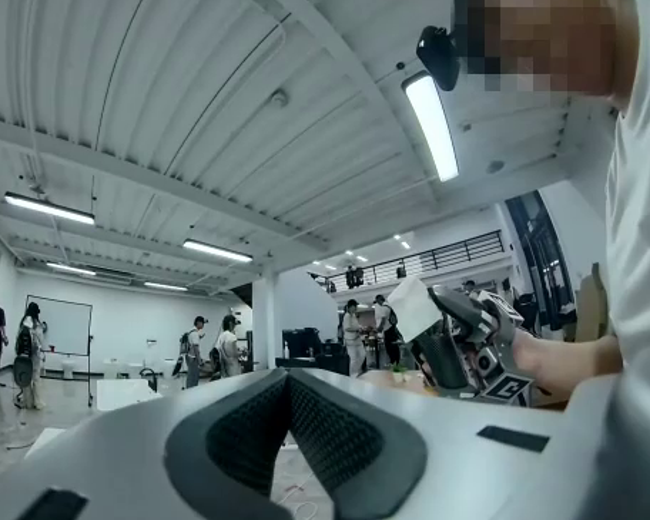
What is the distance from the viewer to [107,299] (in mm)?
3983

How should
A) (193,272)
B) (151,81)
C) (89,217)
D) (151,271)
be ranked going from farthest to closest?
(193,272) > (151,271) > (89,217) > (151,81)

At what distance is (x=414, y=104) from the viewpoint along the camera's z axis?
47.85 inches

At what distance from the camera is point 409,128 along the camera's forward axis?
6.017 feet

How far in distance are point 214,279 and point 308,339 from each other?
2980mm

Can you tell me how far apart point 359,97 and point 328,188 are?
1201 millimetres

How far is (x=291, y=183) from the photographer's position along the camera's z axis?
2393 millimetres

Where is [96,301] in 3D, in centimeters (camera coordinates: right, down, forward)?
(-600.7, 111.1, 373.6)

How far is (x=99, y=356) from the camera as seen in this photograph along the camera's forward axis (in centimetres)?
346.0

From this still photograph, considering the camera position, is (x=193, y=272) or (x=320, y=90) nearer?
(x=320, y=90)

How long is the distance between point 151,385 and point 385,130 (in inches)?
160.01

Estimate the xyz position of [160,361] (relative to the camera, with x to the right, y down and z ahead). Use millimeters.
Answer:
(-4488, 2880, 4566)

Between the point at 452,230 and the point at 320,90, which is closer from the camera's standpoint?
the point at 320,90

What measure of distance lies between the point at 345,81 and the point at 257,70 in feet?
2.089

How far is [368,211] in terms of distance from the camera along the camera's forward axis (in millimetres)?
3316

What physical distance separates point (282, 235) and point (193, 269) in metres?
3.397

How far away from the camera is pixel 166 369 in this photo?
458.5 centimetres

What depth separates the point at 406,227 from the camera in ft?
10.993

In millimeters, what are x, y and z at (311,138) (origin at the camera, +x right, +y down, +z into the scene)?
(-95, -1110, 1830)

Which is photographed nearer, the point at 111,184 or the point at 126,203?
the point at 111,184

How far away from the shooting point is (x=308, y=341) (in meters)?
5.338

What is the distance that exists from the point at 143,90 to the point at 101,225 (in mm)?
2791

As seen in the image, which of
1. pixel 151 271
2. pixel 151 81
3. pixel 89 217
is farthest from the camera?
pixel 151 271
